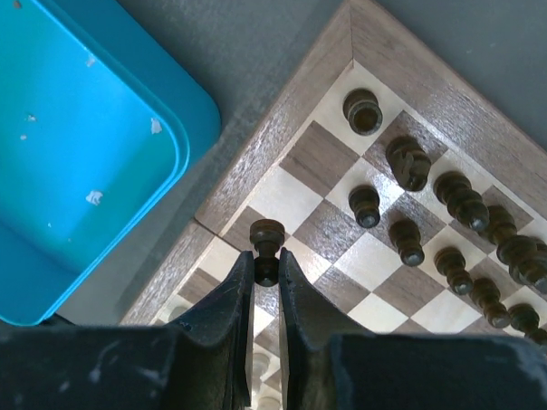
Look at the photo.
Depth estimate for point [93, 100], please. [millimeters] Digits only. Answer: 212
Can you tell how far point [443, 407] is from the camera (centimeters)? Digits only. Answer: 3.0
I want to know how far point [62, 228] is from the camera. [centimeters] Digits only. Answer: 25.7
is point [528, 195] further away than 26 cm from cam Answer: No
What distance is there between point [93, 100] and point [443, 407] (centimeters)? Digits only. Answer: 23.3
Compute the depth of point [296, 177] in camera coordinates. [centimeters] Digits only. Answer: 18.9
